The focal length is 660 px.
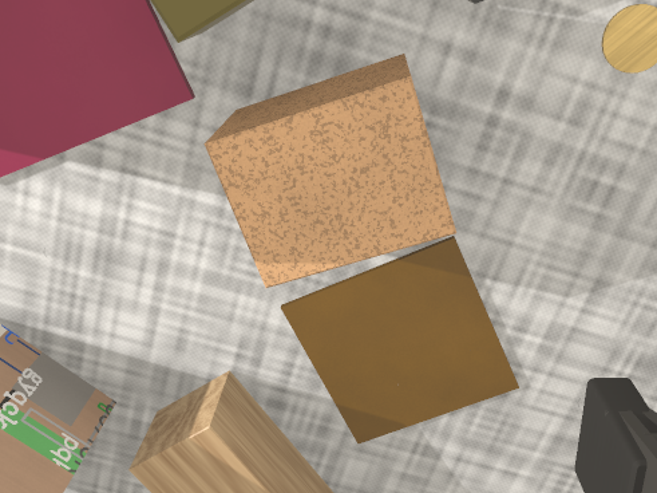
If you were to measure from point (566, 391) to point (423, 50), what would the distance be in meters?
0.163

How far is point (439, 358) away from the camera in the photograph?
286 mm

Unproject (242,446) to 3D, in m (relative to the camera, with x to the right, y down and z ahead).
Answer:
(-0.035, 0.083, 0.275)

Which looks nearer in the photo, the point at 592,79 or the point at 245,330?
the point at 592,79

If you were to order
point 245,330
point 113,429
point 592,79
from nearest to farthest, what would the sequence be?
point 592,79 → point 245,330 → point 113,429

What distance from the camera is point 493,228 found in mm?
263

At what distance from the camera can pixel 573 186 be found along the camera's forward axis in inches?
10.00

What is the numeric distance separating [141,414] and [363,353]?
0.361ft

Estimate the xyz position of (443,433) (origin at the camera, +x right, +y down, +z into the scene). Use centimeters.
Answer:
(5.4, 8.7, 30.5)

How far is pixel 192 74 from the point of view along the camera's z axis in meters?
0.247

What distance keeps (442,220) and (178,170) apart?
111 mm

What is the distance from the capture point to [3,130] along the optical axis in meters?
0.257

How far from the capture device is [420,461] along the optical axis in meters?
0.312

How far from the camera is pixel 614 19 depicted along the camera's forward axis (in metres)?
0.227

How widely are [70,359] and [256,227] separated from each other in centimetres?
14.0

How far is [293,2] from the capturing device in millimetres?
235

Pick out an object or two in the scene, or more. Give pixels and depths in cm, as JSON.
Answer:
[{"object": "block", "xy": [245, 485], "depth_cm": 27.3}, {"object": "coin", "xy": [636, 38], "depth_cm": 22.9}, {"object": "box", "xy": [332, 173], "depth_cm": 20.4}, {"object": "tile", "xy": [403, 342], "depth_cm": 28.4}]

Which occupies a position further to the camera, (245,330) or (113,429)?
(113,429)
